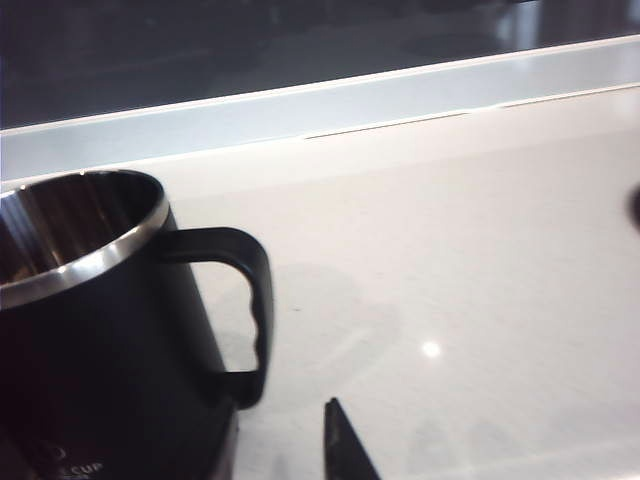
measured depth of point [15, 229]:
6.9in.
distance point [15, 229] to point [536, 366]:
9.2in.
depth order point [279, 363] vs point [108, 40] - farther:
Point [108, 40].
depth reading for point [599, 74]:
20.8in.
